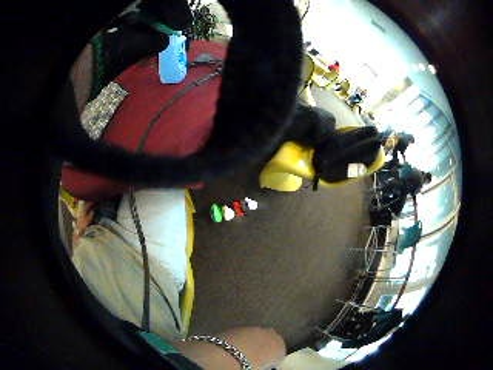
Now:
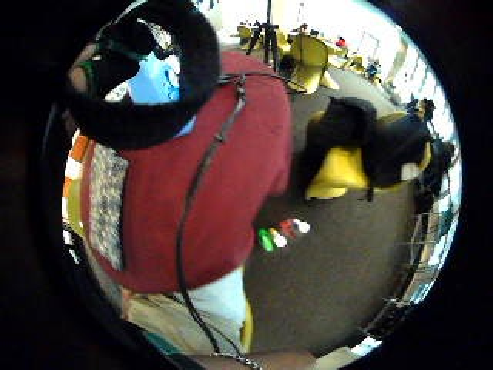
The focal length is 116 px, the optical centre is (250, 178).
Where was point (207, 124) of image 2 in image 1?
[189, 80]
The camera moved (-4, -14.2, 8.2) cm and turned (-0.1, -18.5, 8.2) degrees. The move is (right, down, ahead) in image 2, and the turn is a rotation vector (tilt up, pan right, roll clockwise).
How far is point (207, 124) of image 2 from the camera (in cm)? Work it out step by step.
Same point in image 1: (189, 80)
Lens distortion: too large to triangulate
Depth ≈ 18.2 cm
